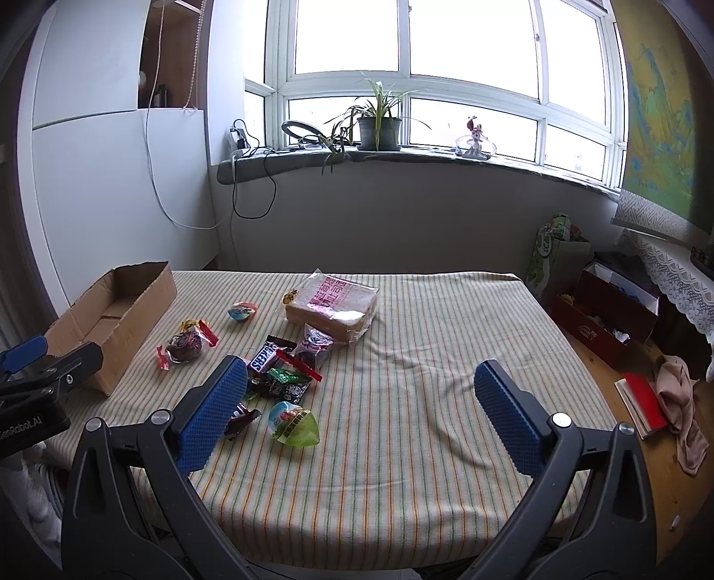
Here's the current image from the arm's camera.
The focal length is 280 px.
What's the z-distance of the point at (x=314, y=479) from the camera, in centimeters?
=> 17.7
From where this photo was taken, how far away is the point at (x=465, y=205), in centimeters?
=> 76.8
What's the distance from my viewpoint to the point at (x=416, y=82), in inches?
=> 46.6
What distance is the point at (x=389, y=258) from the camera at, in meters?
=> 0.856
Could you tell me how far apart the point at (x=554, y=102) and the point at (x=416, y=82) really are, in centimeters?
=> 92.3
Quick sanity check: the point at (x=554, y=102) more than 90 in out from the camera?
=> no
